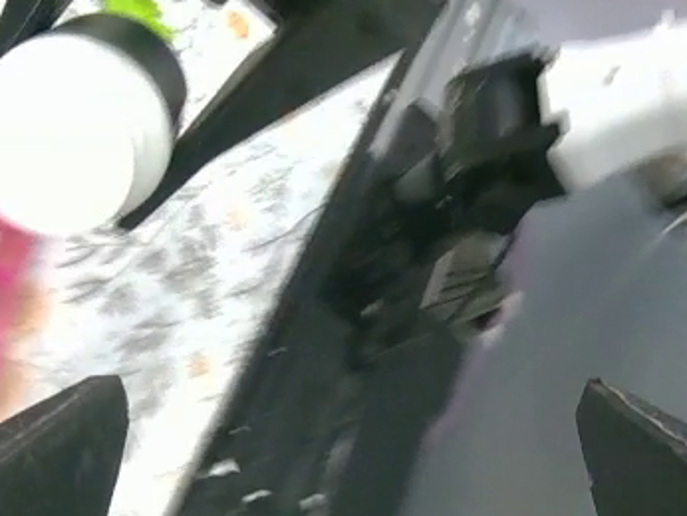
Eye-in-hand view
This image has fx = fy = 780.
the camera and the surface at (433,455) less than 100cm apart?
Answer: Yes
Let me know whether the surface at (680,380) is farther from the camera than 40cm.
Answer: Yes
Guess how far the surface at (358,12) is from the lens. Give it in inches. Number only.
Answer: 7.5
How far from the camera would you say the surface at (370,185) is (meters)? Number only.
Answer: 0.543
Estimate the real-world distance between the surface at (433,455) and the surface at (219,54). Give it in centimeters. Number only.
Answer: 29.2
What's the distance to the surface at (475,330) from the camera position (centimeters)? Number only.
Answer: 55.5
